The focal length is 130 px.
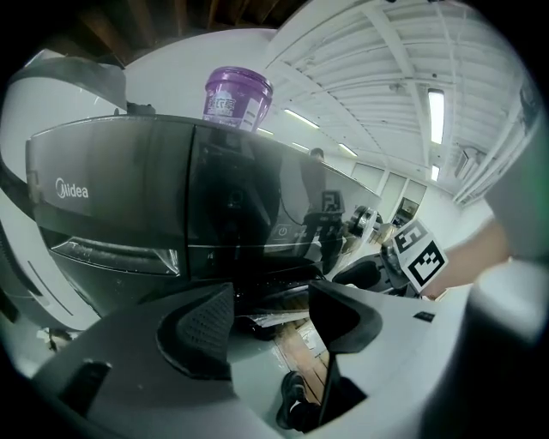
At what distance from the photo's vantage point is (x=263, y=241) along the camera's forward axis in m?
0.12

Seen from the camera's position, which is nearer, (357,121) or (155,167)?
(155,167)

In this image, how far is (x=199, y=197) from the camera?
3.21 inches

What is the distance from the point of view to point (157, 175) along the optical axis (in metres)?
0.06

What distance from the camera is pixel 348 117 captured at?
7.800ft

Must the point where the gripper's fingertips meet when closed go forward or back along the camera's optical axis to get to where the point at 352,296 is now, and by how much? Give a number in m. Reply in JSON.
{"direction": "back", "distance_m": 0.055}

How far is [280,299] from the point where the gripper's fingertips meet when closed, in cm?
5.3

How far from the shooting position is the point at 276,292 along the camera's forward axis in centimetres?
14.0

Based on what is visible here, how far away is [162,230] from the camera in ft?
0.26

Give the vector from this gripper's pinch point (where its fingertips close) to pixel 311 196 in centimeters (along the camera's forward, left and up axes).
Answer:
(1.7, -3.4, 7.7)

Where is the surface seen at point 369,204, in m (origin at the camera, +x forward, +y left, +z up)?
(0.217, -0.193, 0.030)

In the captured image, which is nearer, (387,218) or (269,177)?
(269,177)

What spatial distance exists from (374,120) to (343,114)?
29.47 inches

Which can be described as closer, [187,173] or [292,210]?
[187,173]

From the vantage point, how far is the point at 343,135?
3.49 metres

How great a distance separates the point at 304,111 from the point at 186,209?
4.23 m

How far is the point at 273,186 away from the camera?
103 mm

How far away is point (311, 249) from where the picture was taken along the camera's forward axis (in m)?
0.17

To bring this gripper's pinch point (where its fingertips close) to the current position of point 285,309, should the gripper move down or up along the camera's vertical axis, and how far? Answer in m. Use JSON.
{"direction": "down", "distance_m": 0.061}

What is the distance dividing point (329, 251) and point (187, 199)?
0.21m

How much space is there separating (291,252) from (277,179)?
3.53 inches

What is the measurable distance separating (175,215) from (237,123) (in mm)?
252

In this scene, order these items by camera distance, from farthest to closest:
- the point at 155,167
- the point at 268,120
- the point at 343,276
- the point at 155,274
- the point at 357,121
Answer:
the point at 268,120 → the point at 357,121 → the point at 343,276 → the point at 155,274 → the point at 155,167

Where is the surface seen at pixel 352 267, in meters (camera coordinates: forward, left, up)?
(0.233, -0.171, -0.100)

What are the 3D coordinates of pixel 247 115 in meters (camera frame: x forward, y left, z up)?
(0.231, 0.050, 0.226)

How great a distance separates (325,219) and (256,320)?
140 mm

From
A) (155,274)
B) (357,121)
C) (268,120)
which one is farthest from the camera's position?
(268,120)
